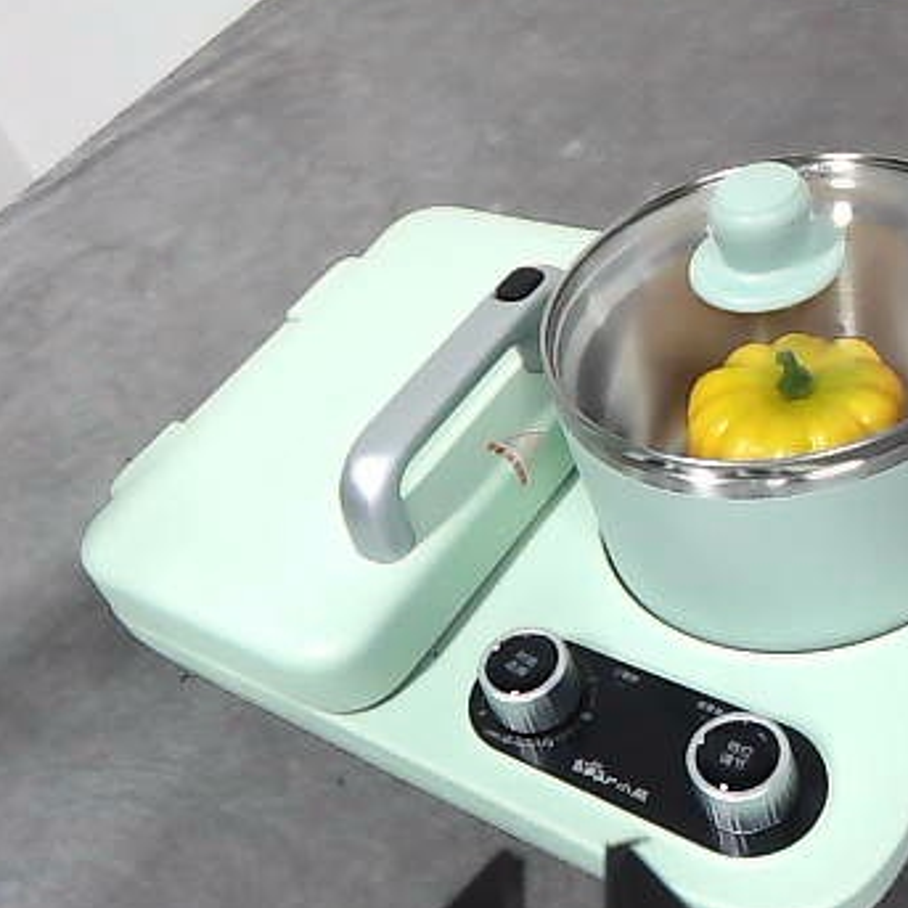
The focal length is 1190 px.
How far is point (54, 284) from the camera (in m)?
0.820
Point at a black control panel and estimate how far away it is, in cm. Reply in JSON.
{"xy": [649, 747], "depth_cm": 39.8}
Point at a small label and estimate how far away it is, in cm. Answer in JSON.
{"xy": [520, 459], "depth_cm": 46.4}
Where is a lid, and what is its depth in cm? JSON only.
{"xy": [782, 305], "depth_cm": 36.8}
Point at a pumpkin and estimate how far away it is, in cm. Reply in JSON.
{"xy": [792, 395], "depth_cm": 41.5}
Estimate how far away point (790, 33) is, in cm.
78.2
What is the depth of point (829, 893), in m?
0.354
